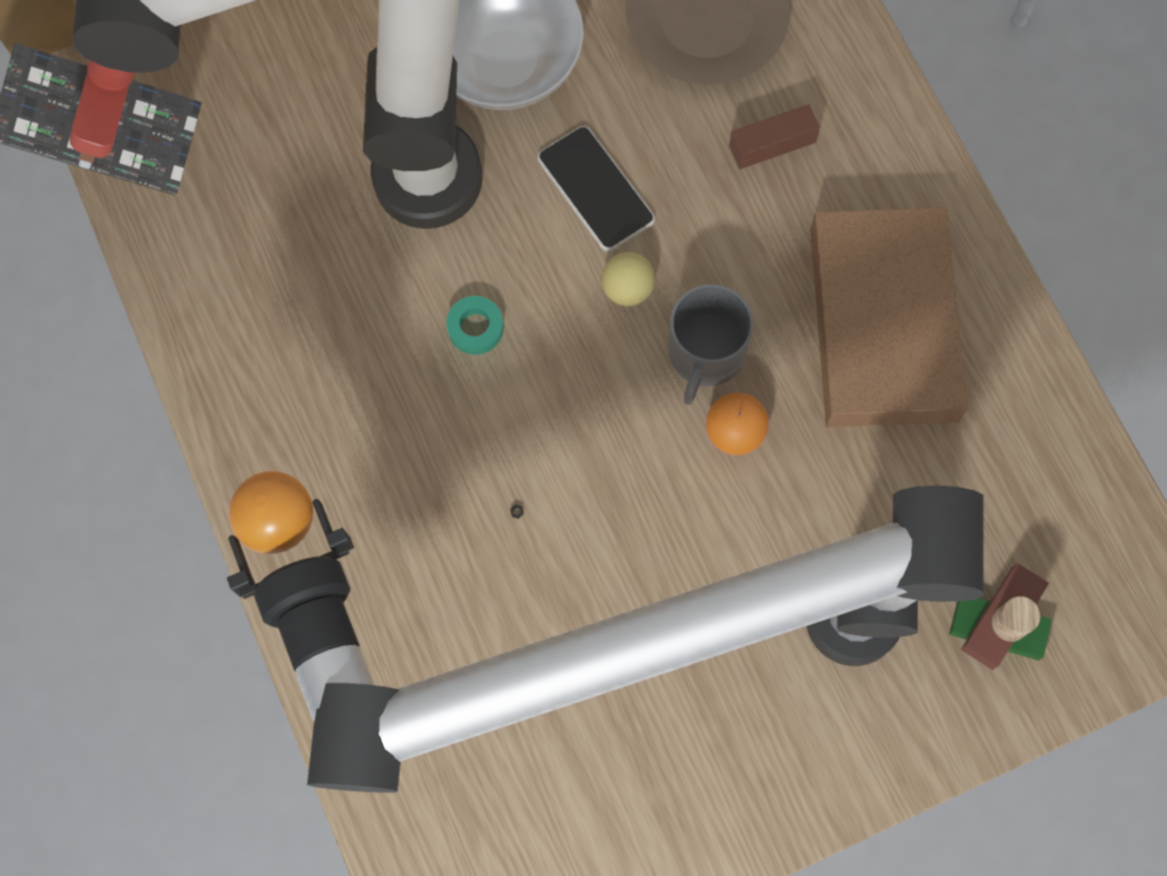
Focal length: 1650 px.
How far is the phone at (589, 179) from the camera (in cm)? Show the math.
Actual size: about 14.0 cm
Endpoints: (560, 139), (632, 237)
Size in the image = sqrt((632 - 560)^2 + (237 - 139)^2) = 122 px
Depth = focal length * actual size / size in the image = 1650 * 14.0 / 122 = 189.3 cm
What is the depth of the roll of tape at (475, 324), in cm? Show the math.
Actual size: about 6.4 cm
Endpoints: (475, 296), (475, 354)
Size in the image = 354 - 296 = 58 px
Depth = focal length * actual size / size in the image = 1650 * 6.4 / 58 = 182.1 cm
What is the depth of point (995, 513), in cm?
170.6
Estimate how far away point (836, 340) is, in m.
1.711
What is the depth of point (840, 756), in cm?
164.0
